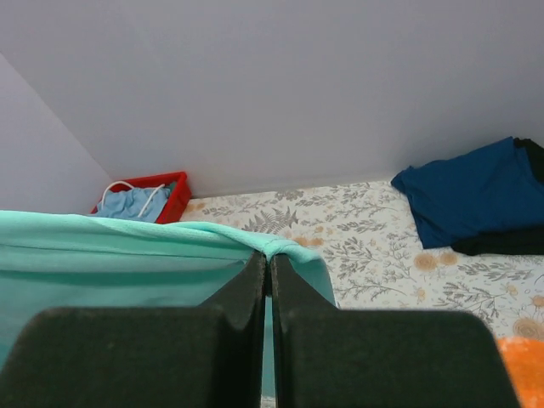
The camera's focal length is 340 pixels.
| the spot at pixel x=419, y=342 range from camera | 0.031 meters |
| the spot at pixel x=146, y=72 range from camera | 0.756 meters |
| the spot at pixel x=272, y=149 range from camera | 0.842 meters |
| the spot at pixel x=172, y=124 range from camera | 0.855 meters |
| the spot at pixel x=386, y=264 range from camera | 0.646 meters |
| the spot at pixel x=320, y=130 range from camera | 0.771 meters |
